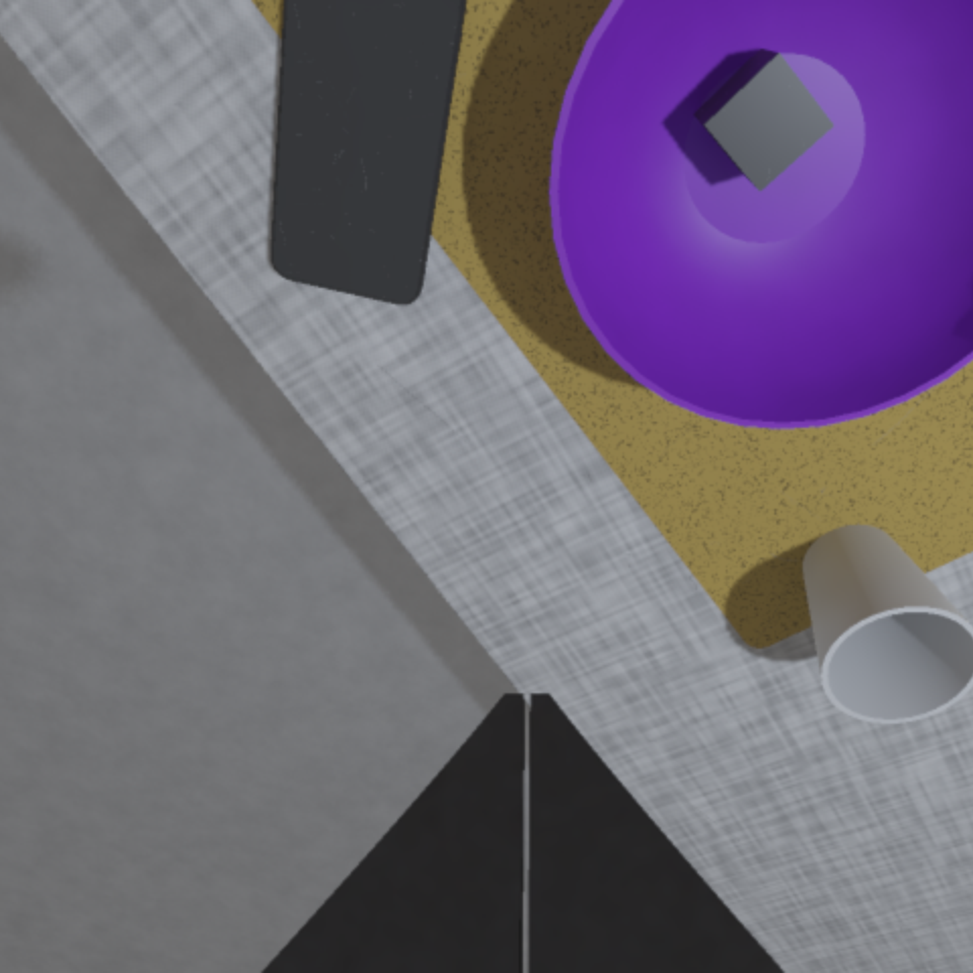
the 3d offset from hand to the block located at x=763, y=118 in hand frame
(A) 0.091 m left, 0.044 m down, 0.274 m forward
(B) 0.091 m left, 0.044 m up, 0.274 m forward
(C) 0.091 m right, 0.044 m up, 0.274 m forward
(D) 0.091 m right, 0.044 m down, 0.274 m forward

C

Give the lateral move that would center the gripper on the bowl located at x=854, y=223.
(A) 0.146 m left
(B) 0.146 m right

B

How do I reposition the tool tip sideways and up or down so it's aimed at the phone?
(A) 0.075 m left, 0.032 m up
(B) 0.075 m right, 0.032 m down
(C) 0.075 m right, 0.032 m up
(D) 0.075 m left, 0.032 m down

A

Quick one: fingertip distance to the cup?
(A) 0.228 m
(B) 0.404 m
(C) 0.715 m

B

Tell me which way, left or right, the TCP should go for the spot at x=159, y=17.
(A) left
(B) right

A

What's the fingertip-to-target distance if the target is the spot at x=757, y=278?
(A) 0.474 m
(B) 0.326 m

B

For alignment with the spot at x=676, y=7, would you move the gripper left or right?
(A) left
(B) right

B

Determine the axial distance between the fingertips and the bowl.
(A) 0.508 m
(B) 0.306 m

B

